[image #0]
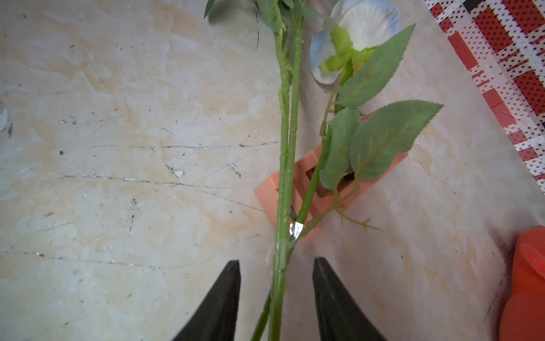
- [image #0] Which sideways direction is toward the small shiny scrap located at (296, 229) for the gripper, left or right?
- right
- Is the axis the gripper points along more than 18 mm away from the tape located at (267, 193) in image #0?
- no
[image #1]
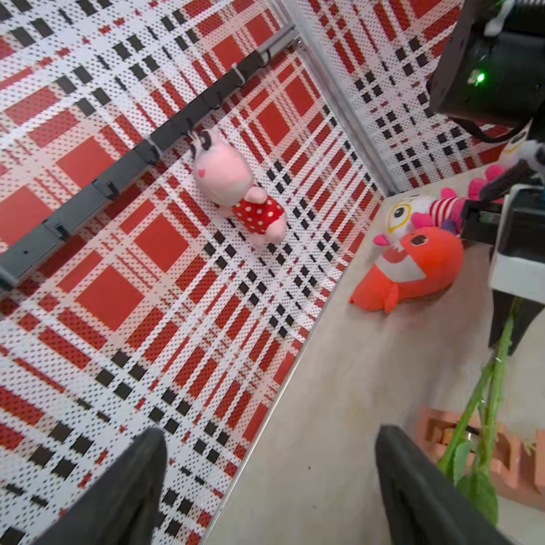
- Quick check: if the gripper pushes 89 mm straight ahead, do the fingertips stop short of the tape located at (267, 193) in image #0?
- no
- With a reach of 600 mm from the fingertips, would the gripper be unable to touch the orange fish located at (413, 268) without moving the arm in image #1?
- no
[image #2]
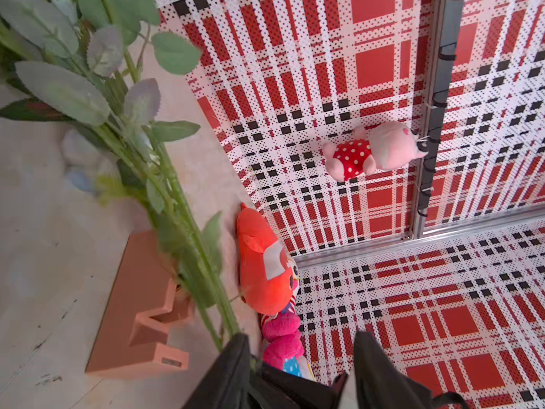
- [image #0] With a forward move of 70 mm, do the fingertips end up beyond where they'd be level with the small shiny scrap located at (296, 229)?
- yes
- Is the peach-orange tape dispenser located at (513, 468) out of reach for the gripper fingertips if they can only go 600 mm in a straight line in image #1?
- no
